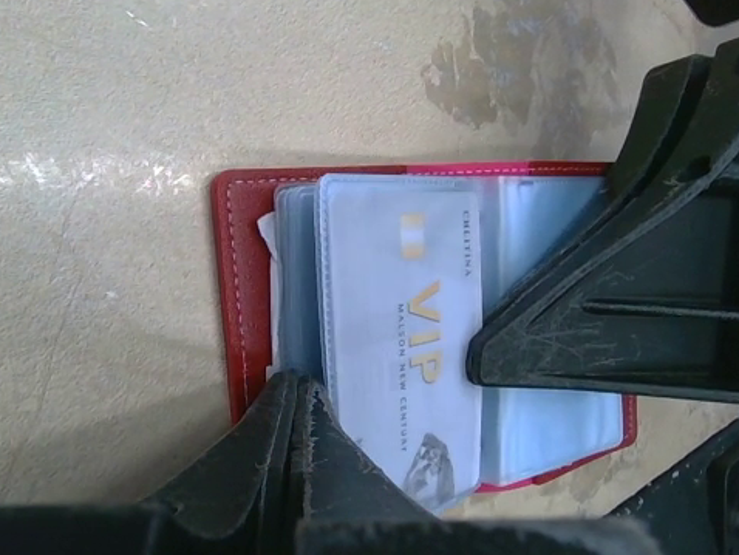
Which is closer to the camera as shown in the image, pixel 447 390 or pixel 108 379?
pixel 108 379

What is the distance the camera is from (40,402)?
4.46 inches

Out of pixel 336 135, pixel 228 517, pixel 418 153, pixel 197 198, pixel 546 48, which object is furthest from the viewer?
pixel 546 48

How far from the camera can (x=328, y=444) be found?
0.10m

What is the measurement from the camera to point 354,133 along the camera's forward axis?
167 millimetres

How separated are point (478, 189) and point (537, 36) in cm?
8.7

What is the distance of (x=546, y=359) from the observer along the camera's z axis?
0.17 meters

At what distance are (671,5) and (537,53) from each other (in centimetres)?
12.6

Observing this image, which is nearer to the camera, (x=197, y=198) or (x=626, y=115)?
(x=197, y=198)

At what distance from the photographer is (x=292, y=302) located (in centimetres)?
14.6

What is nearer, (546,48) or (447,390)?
(447,390)

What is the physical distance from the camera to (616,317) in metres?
0.17

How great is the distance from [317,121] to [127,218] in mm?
58

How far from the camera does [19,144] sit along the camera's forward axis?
0.11 metres

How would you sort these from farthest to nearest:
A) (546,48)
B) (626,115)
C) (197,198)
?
(626,115)
(546,48)
(197,198)

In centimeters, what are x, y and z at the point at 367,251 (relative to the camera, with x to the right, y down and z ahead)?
(-0.1, -0.6, 14.9)

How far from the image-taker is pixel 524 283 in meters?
0.18

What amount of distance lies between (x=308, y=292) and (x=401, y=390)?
1.44 inches

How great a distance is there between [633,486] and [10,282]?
0.29 metres

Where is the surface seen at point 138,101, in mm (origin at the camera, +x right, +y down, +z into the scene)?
(-49, -37, 125)

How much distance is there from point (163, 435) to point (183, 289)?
0.03 meters

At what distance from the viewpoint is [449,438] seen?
170 mm

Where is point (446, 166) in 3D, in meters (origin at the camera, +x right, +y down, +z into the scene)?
(0.022, -0.032, 0.177)
